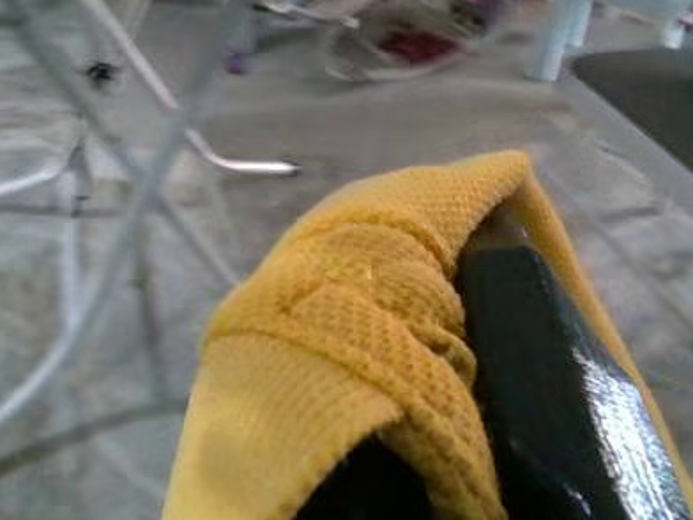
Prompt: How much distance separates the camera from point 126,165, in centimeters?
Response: 76.3

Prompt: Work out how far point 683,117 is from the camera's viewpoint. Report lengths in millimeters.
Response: 900

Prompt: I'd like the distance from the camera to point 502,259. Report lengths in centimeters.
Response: 7.7

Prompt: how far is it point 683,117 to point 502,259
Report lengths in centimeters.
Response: 93.7

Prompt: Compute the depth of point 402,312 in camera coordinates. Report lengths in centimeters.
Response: 6.7

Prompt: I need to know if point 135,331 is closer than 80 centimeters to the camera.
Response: No.

